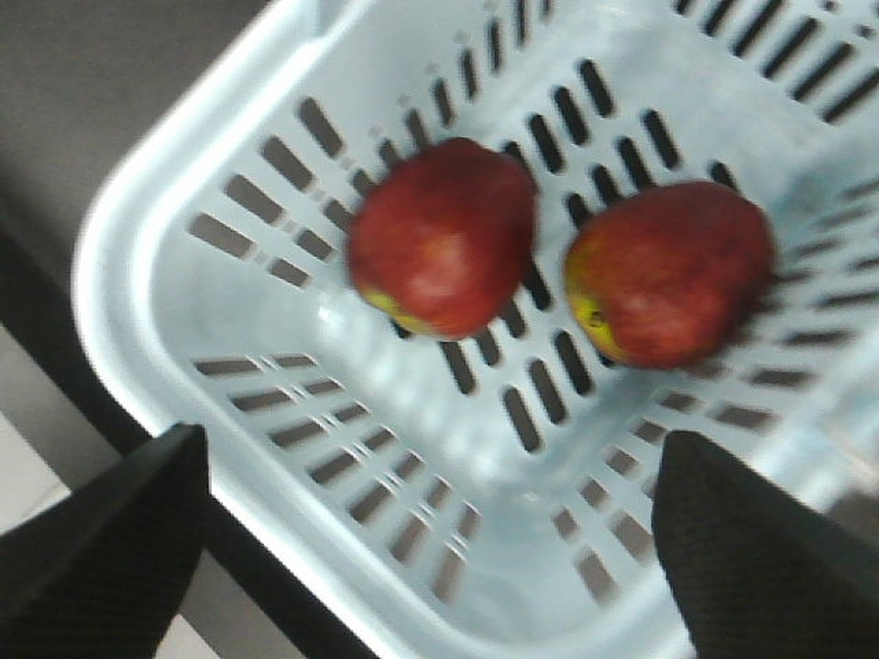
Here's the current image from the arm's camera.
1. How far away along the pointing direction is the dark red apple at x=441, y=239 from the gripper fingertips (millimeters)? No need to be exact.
149 mm.
